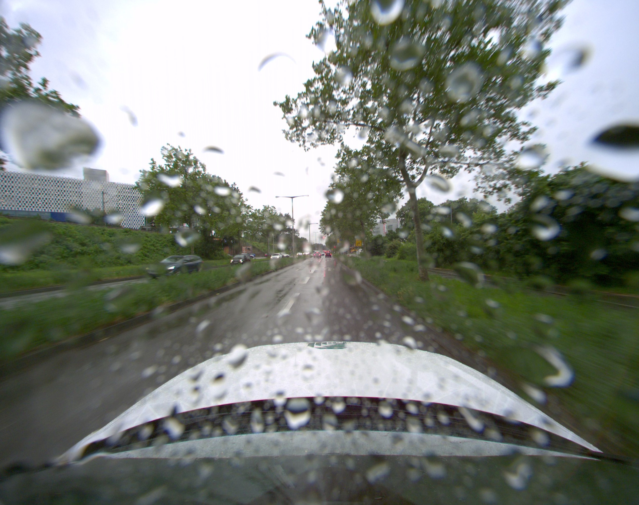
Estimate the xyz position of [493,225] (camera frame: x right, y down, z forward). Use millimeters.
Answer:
(9429, -1424, 13327)

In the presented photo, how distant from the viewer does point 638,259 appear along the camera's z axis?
896 cm

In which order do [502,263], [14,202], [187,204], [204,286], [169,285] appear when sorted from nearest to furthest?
[169,285] < [204,286] < [502,263] < [187,204] < [14,202]

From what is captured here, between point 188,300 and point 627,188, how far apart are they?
1476cm

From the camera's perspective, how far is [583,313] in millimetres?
4977

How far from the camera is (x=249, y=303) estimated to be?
23.6 feet

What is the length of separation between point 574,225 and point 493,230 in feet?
11.6

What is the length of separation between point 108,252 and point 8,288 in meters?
24.7

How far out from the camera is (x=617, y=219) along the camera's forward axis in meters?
8.60

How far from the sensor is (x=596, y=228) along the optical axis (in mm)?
9571

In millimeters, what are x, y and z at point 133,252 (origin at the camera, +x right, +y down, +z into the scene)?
(-26912, 198, 33690)

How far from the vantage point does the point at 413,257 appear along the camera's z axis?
30.9 metres

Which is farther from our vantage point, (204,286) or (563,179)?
(563,179)

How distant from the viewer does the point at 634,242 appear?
7.82m

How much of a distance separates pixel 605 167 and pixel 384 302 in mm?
9678

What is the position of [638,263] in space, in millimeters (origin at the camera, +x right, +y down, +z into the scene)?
(11894, 461, 9055)

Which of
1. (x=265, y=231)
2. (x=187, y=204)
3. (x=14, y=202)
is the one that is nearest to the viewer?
(x=187, y=204)

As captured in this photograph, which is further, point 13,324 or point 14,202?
point 14,202

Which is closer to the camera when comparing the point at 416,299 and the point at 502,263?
the point at 416,299

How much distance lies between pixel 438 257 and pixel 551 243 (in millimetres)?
10880

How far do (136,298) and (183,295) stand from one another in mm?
1443

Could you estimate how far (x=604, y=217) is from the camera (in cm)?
932

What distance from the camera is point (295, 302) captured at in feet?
24.1
